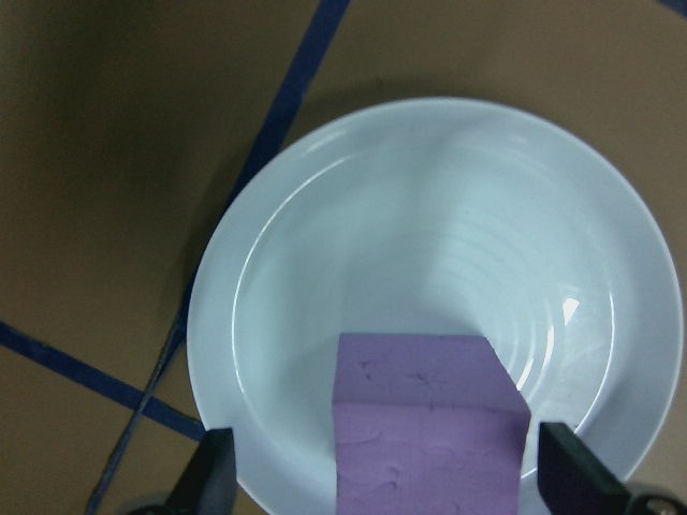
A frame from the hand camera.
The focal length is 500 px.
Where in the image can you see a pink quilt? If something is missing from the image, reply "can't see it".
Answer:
can't see it
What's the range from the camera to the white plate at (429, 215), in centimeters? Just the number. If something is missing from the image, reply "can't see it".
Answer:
19.9
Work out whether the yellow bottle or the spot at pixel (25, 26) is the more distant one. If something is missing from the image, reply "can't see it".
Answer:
can't see it
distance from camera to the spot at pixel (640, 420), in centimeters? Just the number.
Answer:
20.3
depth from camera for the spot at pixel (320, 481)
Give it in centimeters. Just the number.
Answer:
22.0
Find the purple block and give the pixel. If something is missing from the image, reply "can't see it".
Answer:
(425, 425)
